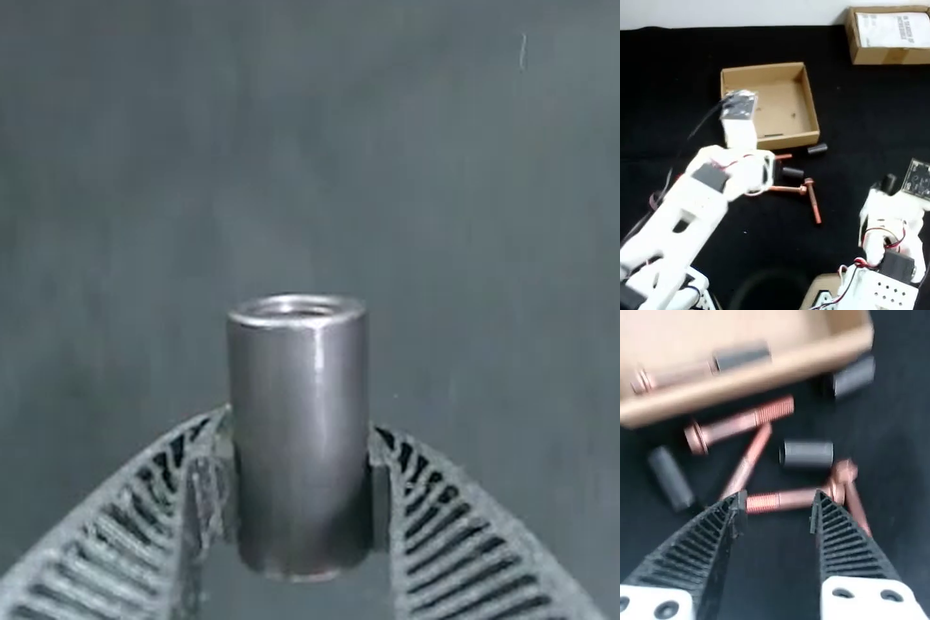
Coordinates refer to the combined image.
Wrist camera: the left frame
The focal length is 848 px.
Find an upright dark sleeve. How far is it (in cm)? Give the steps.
Pixel: (294, 422)
Opposite edges: (296, 294), (302, 577)
Size in the image = √((302 - 296)² + (577 - 294)²) = 283 px
True size ≈ 4.0 cm
Depth = focal length × true size / size in the image = 848 × 4.0 / 283 = 12.0 cm
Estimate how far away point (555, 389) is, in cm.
20.6
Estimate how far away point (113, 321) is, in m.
0.21
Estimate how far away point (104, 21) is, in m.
0.26
